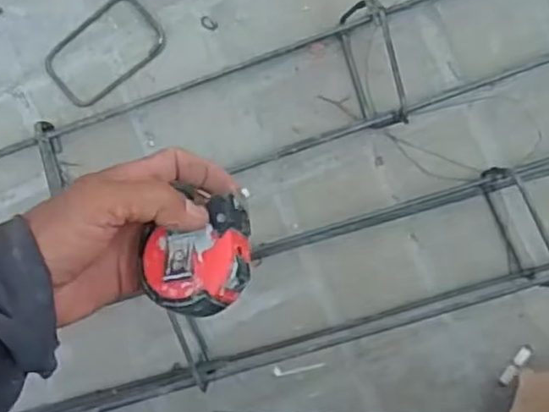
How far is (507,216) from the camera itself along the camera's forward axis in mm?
720

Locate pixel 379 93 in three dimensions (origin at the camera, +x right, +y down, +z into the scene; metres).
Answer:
(0.106, -0.118, 0.712)

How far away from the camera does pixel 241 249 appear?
16.12 inches

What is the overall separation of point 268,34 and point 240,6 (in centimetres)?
4.2

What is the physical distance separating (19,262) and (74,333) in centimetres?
39.5

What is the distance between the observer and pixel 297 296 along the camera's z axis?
722 millimetres

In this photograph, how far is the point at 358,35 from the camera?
0.699 meters

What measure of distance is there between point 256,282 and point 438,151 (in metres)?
0.234

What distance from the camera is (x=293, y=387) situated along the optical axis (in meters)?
0.750

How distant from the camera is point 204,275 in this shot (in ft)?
1.295

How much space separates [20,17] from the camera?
27.73 inches

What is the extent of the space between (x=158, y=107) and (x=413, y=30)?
27.6cm

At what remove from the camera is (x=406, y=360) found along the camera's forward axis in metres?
0.742

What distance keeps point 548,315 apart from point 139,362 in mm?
431

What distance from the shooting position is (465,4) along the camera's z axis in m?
0.713

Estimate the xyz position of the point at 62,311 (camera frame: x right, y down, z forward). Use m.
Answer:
(-0.125, 0.062, 0.386)

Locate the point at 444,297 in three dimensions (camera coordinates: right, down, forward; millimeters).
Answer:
(173, 93, 727)
